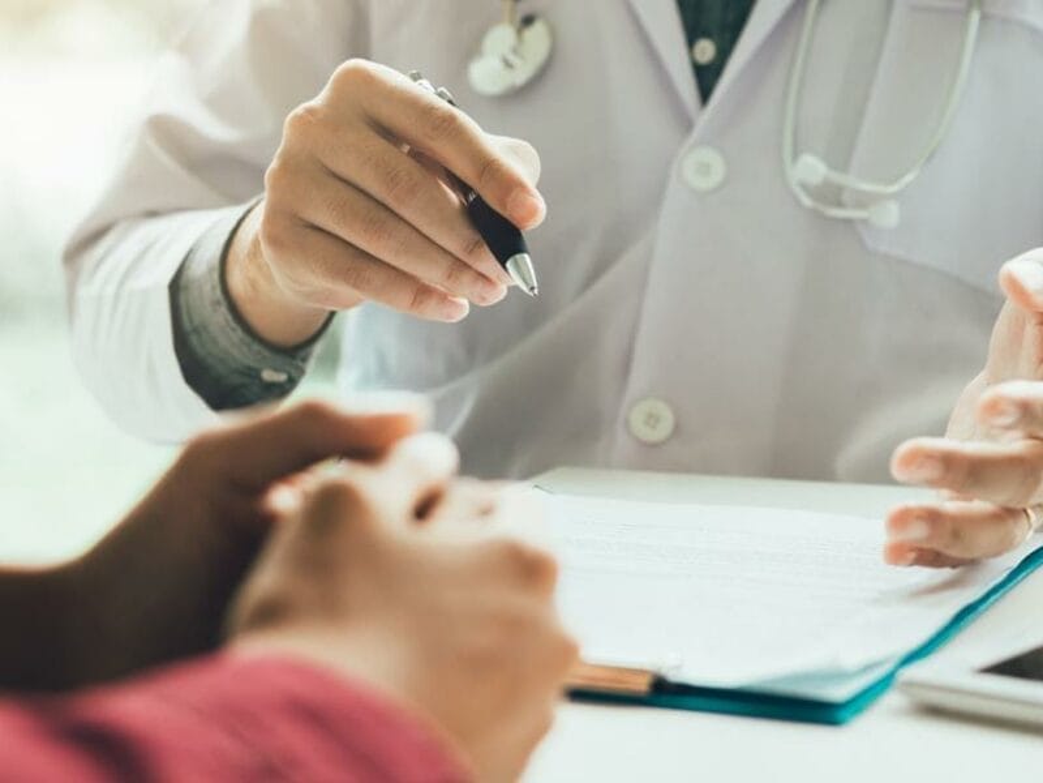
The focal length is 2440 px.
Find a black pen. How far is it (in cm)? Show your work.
Pixel: (490, 219)
Opposite edges: (415, 71), (532, 295)
Apparent size = sqrt((532 - 415)^2 + (295 - 71)^2) = 253 px
Physical size: about 10.0 cm
Depth = focal length * physical size / apparent size = 2440 * 10.0 / 253 = 96.4 cm
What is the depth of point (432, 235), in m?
0.99
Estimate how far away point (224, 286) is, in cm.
117.4
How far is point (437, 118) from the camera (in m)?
0.97
